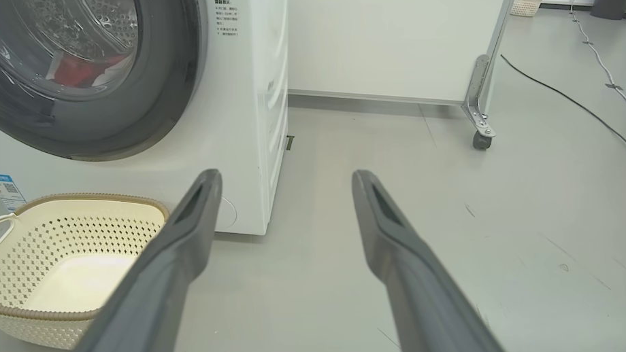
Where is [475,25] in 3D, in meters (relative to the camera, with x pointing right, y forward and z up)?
(0.442, 0.978, 0.414)

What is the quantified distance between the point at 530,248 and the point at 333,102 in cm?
75.8

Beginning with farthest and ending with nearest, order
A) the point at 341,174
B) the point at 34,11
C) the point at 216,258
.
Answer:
the point at 341,174 > the point at 216,258 > the point at 34,11

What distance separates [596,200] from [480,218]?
0.32 m

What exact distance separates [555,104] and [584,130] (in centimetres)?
18.8

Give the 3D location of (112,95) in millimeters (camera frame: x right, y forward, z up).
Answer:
(-298, 476, 121)

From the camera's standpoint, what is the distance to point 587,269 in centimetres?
71.2

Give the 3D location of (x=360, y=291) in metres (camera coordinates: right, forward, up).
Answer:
(0.085, 0.631, -0.210)

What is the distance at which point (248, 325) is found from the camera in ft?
1.82

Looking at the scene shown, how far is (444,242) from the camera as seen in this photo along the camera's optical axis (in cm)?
74.6

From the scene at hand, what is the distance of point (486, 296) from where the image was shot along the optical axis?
0.64m

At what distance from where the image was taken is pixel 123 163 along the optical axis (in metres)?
0.57

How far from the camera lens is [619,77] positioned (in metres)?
1.59

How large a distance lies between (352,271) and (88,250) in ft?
1.69

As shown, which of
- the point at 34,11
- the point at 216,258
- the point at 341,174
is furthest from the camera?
the point at 341,174

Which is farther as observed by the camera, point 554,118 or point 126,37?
point 554,118

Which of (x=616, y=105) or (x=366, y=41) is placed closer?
(x=366, y=41)

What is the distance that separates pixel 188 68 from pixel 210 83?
0.188 ft

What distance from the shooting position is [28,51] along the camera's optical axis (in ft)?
1.65

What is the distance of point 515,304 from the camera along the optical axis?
0.64 meters

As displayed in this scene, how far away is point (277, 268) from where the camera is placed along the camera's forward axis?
2.146ft

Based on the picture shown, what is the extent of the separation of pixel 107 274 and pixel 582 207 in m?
1.06

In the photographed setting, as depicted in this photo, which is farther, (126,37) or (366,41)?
(366,41)
